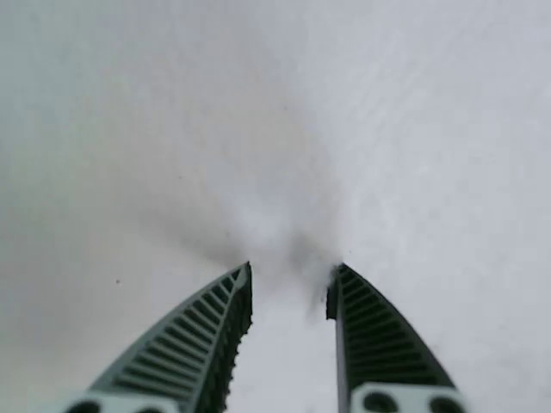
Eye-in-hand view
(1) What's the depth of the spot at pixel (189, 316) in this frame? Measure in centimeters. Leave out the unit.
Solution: 10.3
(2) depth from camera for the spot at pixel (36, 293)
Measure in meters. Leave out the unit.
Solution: 0.134
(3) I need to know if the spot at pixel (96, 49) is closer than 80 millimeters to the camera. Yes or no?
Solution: no
